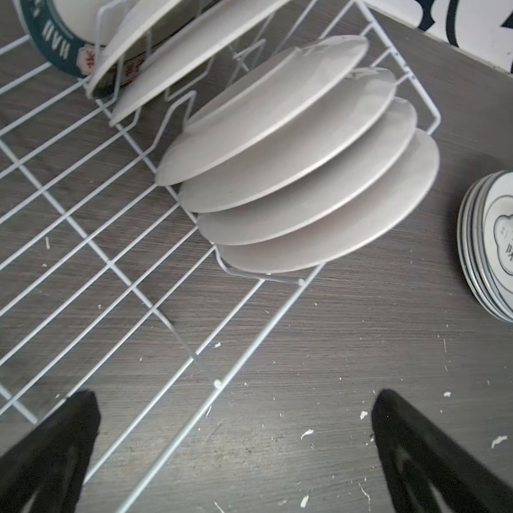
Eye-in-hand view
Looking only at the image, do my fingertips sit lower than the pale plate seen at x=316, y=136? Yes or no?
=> yes
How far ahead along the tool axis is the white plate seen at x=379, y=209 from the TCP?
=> 92 millimeters
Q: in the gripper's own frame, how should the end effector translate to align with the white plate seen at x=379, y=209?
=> right 85 millimeters; up 33 millimeters
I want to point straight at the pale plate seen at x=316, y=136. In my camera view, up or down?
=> up
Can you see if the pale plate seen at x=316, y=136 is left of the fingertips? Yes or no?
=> no
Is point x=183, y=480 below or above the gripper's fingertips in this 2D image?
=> below
